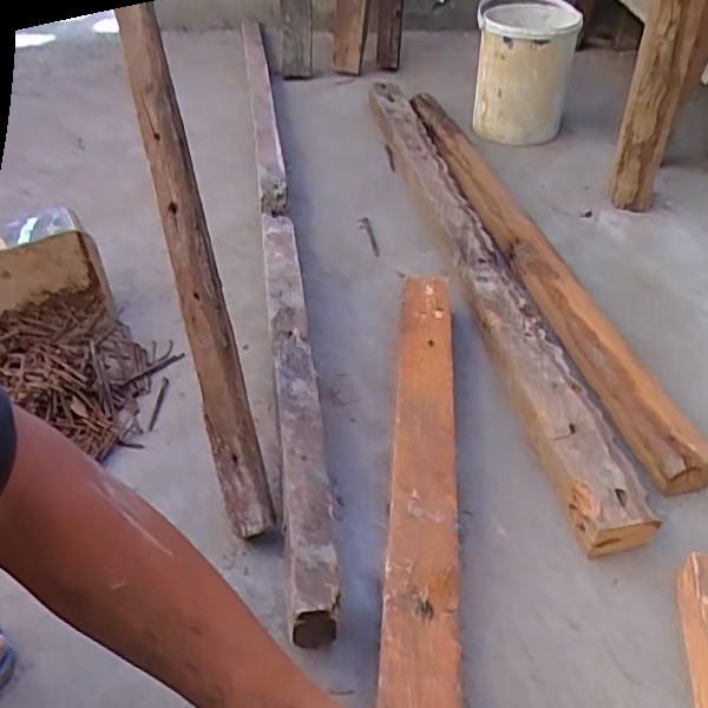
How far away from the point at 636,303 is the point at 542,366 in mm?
262

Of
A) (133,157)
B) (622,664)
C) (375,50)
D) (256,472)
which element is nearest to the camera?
(622,664)

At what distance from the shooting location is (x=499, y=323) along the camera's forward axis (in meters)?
0.781

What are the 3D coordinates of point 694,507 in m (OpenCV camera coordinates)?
(0.326, 0.147, 0.635)

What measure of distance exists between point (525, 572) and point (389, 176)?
819mm

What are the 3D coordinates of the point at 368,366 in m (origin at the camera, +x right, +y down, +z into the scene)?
(0.017, 0.015, 0.785)

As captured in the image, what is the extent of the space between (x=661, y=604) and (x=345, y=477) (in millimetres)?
303

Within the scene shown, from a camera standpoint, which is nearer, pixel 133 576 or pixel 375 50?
pixel 133 576

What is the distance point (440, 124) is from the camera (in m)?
1.320

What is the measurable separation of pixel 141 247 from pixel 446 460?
0.638 m

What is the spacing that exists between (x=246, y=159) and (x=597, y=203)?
24.89 inches

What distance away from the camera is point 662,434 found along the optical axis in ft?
2.122

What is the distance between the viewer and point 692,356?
807 mm

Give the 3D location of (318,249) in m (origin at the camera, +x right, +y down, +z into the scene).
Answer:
(-0.056, -0.161, 1.024)

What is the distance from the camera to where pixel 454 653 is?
0.484 metres

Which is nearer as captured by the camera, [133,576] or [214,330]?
[133,576]

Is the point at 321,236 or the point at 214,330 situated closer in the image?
the point at 214,330

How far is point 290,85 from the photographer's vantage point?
1687 mm

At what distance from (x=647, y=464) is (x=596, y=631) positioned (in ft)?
0.605

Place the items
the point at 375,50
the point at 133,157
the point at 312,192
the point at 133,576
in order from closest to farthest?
the point at 133,576
the point at 312,192
the point at 133,157
the point at 375,50

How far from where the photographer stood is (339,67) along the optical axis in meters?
1.634

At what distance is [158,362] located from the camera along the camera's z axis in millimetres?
810

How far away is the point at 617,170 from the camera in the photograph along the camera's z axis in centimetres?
111.8
